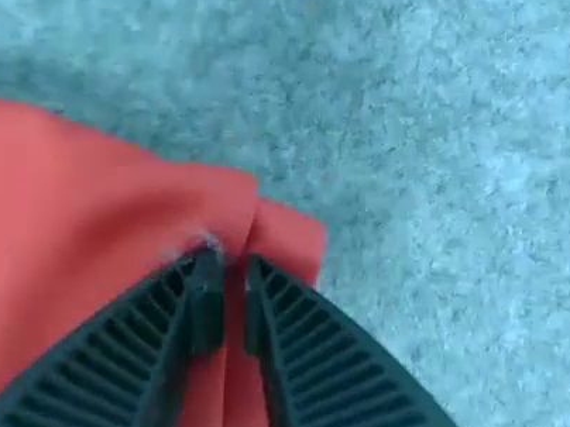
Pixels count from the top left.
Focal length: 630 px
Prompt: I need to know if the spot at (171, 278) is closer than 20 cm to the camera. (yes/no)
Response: Yes

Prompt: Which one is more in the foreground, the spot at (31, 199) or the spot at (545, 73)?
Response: The spot at (31, 199)

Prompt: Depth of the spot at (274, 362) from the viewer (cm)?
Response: 10.3 cm

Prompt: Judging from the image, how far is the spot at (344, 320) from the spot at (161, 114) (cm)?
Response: 7.2 cm

